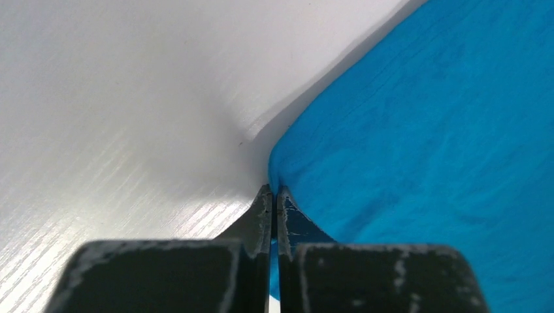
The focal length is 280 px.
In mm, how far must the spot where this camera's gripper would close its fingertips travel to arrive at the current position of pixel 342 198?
45

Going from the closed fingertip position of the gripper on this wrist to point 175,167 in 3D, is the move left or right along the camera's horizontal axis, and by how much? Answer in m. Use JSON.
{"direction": "left", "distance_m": 0.047}

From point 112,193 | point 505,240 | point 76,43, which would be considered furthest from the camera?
point 505,240

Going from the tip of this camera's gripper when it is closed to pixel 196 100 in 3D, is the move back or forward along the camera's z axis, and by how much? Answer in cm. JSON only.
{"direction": "back", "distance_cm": 2.5}

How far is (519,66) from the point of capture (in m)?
0.174

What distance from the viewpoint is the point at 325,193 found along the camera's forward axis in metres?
0.164

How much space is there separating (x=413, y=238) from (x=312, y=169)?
104 mm

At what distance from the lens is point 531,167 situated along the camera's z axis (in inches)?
8.33

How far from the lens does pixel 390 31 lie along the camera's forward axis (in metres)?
0.142

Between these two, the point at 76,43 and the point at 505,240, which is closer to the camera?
the point at 76,43

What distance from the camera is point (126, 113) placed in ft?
0.385

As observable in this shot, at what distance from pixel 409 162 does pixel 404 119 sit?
0.097ft

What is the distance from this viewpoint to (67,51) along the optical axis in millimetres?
103

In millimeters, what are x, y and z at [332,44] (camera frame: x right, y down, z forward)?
(26, -54, 134)

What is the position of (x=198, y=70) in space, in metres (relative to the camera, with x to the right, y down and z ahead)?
(-0.034, -0.037, 0.120)

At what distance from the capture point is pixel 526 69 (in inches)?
6.93

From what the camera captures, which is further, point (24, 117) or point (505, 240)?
point (505, 240)

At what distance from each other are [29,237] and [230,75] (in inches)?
4.50

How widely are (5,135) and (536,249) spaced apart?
0.378 m

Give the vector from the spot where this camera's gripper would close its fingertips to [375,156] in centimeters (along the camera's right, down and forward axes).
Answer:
(5.9, -1.9, 1.6)

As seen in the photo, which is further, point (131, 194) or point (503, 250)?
point (503, 250)

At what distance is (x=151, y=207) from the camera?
0.446 ft

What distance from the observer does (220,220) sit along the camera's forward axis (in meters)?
0.151

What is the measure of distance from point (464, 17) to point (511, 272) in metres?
0.236

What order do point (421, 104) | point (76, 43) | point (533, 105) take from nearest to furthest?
point (76, 43) → point (421, 104) → point (533, 105)

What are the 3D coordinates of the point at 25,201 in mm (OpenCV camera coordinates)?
(-107, 19, 118)

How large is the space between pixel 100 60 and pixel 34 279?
0.354 ft
